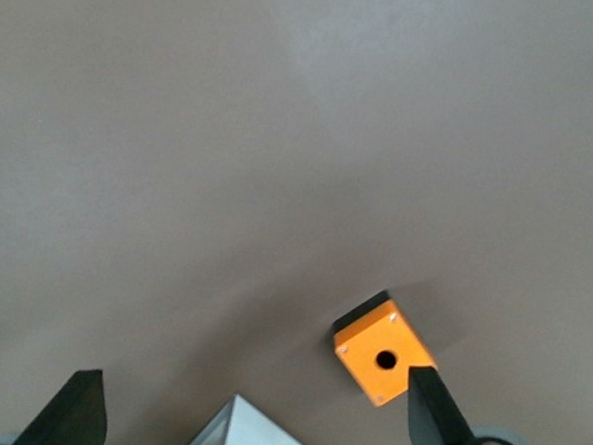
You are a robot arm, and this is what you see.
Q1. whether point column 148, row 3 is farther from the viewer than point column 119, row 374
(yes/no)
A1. no

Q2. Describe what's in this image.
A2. A wrist or gripper camera looks at a plain grey-brown surface, with an orange and black block with a dark round hole near the right dark finger and part of a pale angular object at the bottom edge.

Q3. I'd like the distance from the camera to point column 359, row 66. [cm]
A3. 51.7cm

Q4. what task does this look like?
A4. Probably picking up a block

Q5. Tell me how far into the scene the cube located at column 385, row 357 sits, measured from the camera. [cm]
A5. 53.4cm

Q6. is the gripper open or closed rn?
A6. Open

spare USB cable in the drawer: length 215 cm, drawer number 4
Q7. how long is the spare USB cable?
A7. The spare USB cable is 215 cm long.

